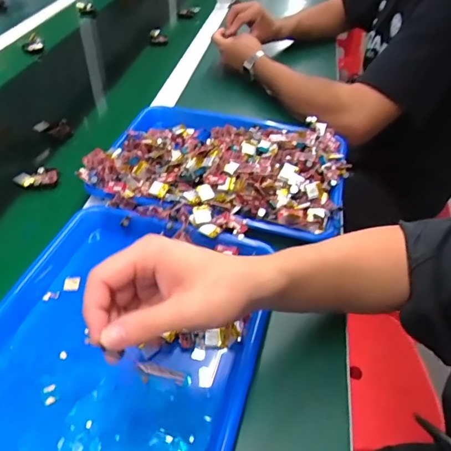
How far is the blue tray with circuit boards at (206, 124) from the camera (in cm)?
60.2
